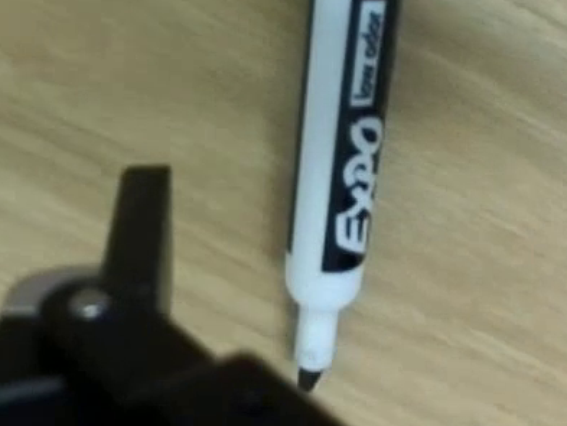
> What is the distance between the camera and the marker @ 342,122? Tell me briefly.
Roughly 20.7 cm from the viewpoint.
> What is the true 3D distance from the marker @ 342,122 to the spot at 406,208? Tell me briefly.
Straight line: 3.4 cm.
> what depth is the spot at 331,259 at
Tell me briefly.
22.6 cm, roughly.
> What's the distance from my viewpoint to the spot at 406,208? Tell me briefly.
Close to 23.3 cm.
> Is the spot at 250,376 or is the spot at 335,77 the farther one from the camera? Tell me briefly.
The spot at 335,77 is the more distant one.
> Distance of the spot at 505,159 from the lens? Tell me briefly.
I'd say 22.6 cm.
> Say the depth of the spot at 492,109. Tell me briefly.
I'd say 22.0 cm.
